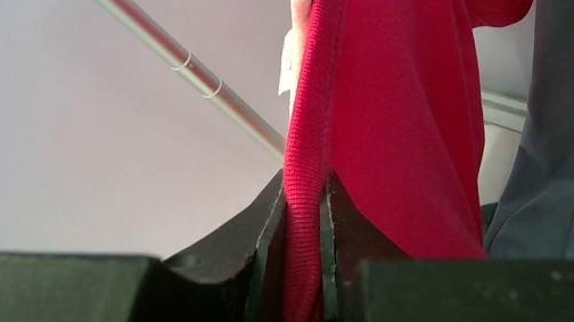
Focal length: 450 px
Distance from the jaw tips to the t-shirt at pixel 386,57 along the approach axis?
around 38 mm

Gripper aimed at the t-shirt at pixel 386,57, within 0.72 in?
no

